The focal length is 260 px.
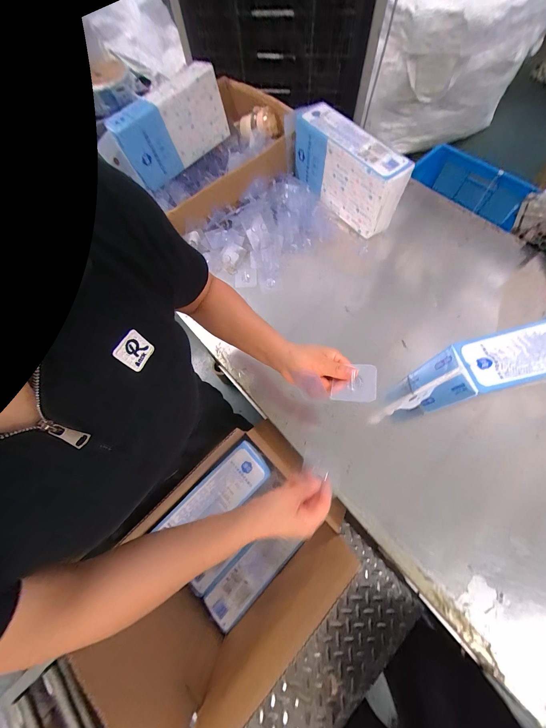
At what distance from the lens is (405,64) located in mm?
1328

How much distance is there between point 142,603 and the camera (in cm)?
27.0

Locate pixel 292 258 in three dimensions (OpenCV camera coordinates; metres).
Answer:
(0.050, -0.277, 0.673)

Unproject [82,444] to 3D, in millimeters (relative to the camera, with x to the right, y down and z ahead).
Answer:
(-164, 69, 221)

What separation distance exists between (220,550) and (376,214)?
0.736 meters

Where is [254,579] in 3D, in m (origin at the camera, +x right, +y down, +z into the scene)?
(-0.041, 0.489, 0.583)

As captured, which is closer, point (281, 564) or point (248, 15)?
point (281, 564)

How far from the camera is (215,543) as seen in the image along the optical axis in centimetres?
31.4

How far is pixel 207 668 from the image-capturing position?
47.2 cm

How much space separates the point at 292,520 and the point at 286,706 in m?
0.721

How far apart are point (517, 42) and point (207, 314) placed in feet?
8.549

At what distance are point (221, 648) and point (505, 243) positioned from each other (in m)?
1.219

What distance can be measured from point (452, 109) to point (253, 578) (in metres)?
2.682

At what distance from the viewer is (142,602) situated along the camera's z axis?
0.887 feet

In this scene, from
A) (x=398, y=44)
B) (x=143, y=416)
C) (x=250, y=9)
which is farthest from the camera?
(x=398, y=44)

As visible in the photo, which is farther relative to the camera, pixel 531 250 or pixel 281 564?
pixel 531 250

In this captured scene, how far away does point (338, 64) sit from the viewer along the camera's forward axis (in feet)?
2.552

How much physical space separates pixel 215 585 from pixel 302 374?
1.813 feet

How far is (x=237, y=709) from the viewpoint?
13.44 inches

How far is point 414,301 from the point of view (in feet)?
3.232

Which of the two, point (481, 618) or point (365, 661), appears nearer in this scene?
point (481, 618)

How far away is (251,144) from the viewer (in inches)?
30.35

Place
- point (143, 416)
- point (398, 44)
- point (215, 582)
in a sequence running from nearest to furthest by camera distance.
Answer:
1. point (143, 416)
2. point (215, 582)
3. point (398, 44)
